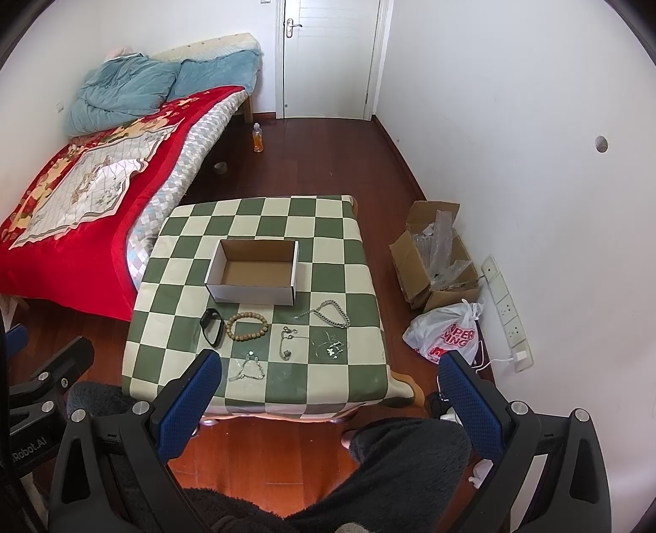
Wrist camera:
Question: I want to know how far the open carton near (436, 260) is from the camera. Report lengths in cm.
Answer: It's roughly 106.6 cm from the lens.

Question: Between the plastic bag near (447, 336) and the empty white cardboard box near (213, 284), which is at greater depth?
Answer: The plastic bag, by depth.

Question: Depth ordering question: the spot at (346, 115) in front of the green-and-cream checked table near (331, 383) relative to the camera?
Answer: no

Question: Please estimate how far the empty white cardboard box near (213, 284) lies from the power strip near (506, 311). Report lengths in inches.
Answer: About 35.8 in.

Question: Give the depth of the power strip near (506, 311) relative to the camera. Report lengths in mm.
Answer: I'd estimate 756 mm.

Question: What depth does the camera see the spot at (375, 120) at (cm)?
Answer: The spot at (375, 120) sits about 224.1 cm away.

